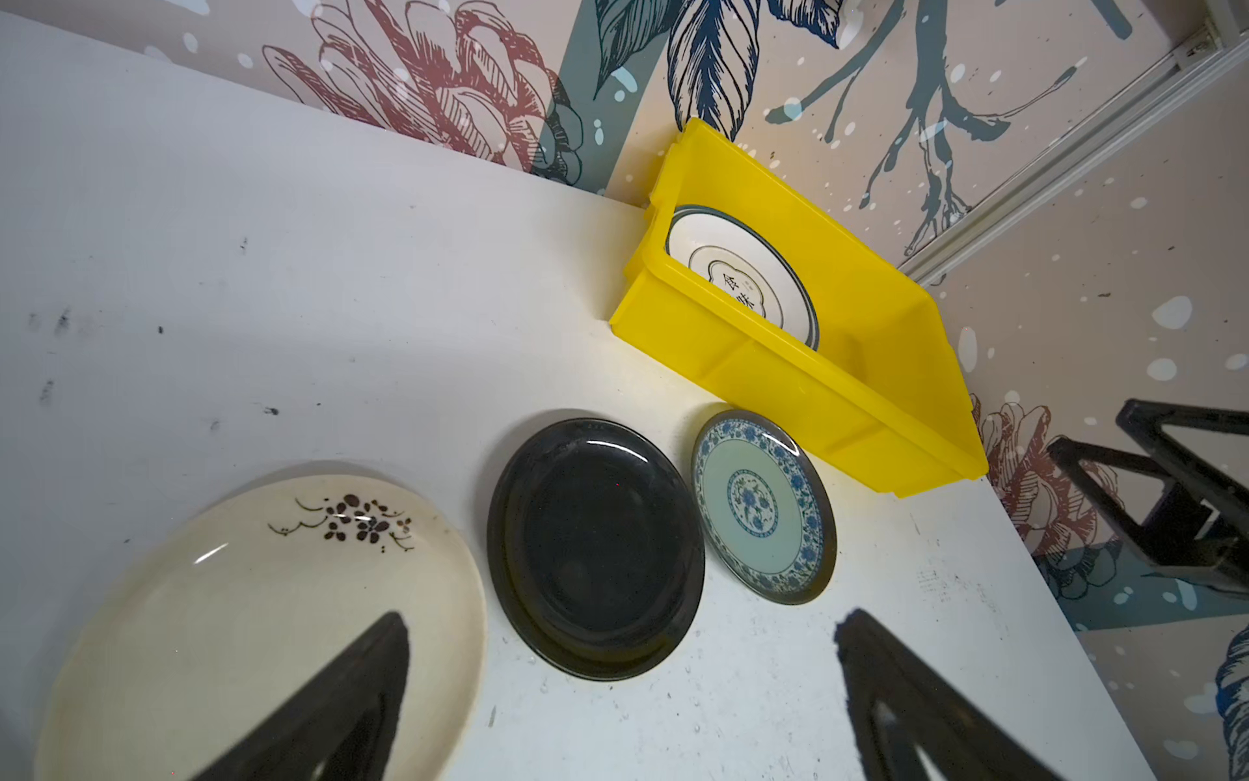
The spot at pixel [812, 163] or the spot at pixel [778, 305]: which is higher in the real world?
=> spot at pixel [812, 163]
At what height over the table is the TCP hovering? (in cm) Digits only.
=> 17.8
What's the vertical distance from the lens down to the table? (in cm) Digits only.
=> 27.3
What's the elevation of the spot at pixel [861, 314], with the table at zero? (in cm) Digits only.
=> 3.8
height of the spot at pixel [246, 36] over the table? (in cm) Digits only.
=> 2.3
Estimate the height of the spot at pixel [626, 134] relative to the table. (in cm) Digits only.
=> 5.6
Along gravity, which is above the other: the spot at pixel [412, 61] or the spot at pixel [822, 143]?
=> spot at pixel [822, 143]
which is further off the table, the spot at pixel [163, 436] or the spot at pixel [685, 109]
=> spot at pixel [685, 109]
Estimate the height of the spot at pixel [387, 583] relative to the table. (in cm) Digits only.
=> 0.0
